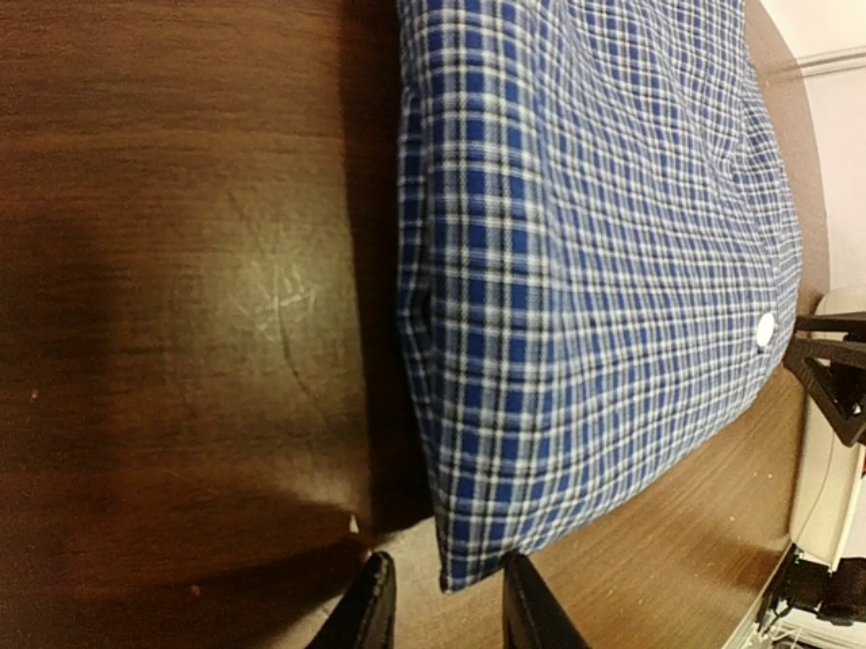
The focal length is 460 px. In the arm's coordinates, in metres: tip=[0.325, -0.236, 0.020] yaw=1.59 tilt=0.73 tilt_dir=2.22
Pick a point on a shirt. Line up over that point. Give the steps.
Shirt: at (596, 244)
Spot straight below the gripper: (449, 574)
Offset right in the image ≈ 0.033 m
Offset up in the image ≈ 0.075 m
Image right, in the arm's axes = (cos(yaw), sin(yaw)) = (cos(1.59), sin(1.59)) = (-0.019, 1.000)
Image up, in the arm's axes = (-sin(yaw), cos(yaw)) = (-1.000, -0.019)
Move = offset right · image right + offset up · image up = 0.033 · (-0.019, 1.000) + 0.075 · (-1.000, -0.019) = (-0.076, 0.032) m
Target = tip + move = (0.325, -0.236) + (-0.076, 0.032) = (0.249, -0.204) m
Distance to move = √((-0.076)² + 0.032²) = 0.082 m
Lined up before the move (within 0.02 m)? 0.082 ≥ 0.02, so no
